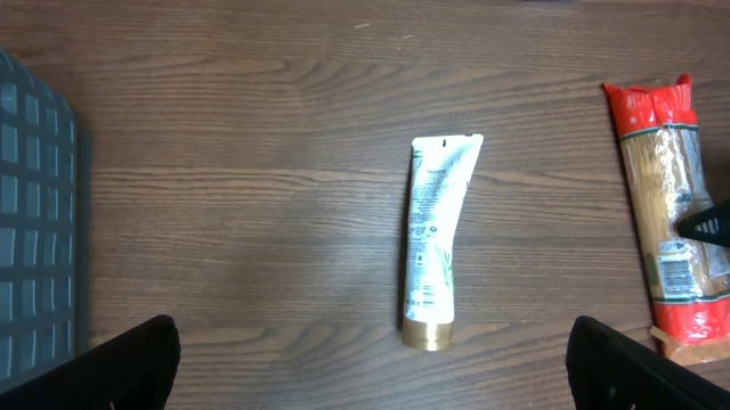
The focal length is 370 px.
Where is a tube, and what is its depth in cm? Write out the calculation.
Pixel: (445, 154)
Edges: (414, 348), (448, 135)
Span in pixels = √((448 - 414)² + (348 - 135)²) = 216 px
Physical span ≈ 21.2 cm
Distance = focal length · physical span / span in pixels = 370 · 21.2 / 216 = 36.3 cm
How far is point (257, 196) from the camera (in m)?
0.39
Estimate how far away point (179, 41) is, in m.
0.40
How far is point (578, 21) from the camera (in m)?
0.44
